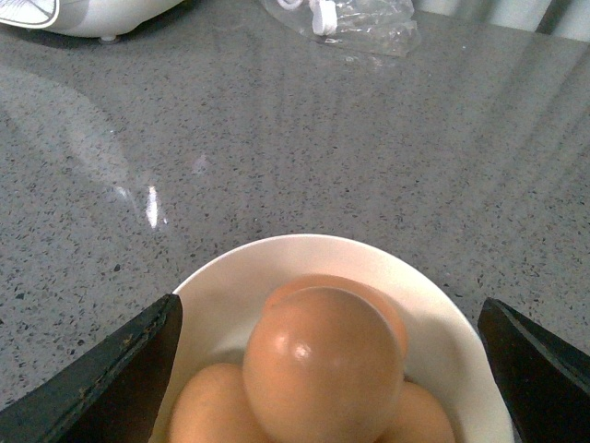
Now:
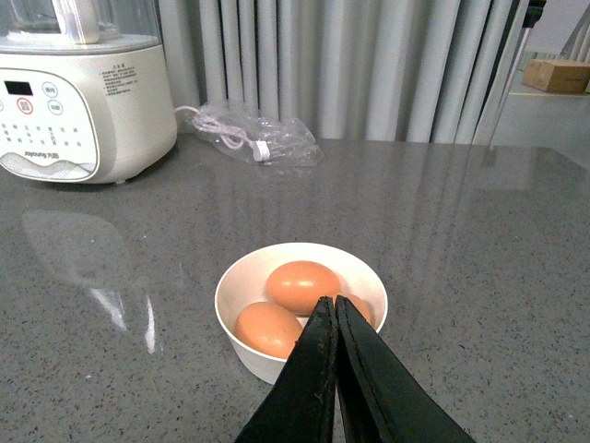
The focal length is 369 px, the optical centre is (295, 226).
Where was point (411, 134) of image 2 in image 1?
[569, 23]
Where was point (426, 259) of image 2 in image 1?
[568, 281]
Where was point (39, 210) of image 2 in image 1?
out of view
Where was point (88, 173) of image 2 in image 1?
[47, 17]
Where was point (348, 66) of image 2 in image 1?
out of view
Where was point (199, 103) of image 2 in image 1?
out of view
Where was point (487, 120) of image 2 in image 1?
out of view
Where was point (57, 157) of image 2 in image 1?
out of view
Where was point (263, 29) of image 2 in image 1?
out of view
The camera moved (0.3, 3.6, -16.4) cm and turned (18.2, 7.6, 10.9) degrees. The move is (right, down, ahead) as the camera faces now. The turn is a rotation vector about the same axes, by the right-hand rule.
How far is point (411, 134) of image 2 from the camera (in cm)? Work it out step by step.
Match in image 1: (569, 23)
Lens distortion: small
With the camera's turn undone = (569, 23) rotated by (-18.2, -7.6, -10.9) degrees = (449, 132)
Disparity in x = 449 - 411 = 38 px
Pixels from centre = 449 - 295 = 154 px
Depth = (focal length × move right - pixels from centre × move ahead) / disparity = (369 × 0.3 - 154 × (-16.4)) / 38 = (110.7 - (-2525.6)) / 38 = 2636.3 / 38 = 69.4 cm
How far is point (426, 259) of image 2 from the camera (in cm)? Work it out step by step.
Match in image 1: (568, 281)
Lens distortion: small
With the camera's turn undone = (568, 281) rotated by (-18.2, -7.6, -10.9) degrees = (532, 349)
Disparity in x = 532 - 426 = 106 px
Pixels from centre = 532 - 295 = 237 px
Depth = (focal length × move right - pixels from centre × move ahead) / disparity = (369 × 0.3 - 237 × (-16.4)) / 106 = (110.7 - (-3886.8)) / 106 = 3997.5 / 106 = 37.7 cm
